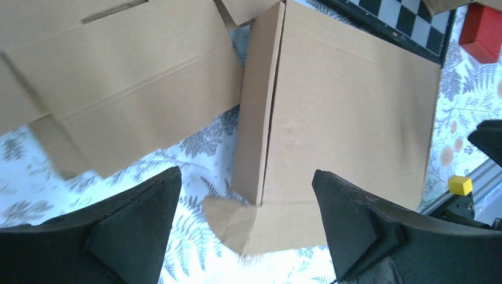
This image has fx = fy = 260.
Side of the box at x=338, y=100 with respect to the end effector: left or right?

Right

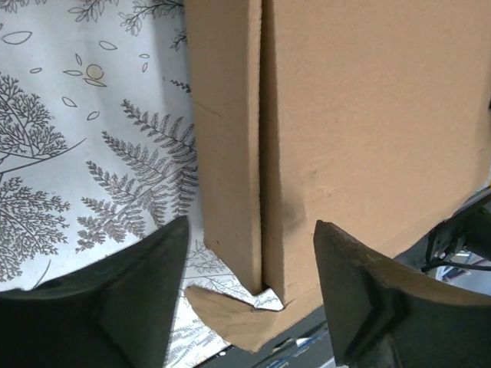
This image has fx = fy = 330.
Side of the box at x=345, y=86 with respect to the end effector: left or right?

Right

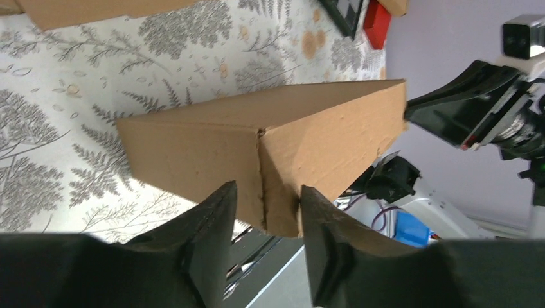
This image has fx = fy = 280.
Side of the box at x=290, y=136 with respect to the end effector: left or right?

Right

